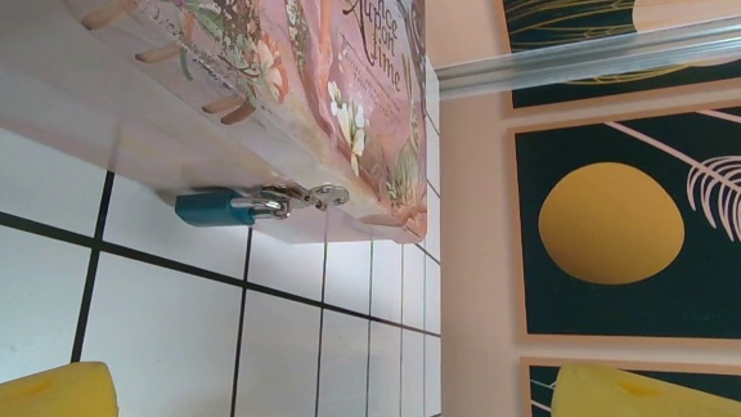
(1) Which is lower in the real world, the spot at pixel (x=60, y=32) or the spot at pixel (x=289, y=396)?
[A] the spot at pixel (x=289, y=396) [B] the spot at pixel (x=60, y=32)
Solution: A
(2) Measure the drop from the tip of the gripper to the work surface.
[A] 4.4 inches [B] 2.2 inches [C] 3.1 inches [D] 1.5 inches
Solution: A
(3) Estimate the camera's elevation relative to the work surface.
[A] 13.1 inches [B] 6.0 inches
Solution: B
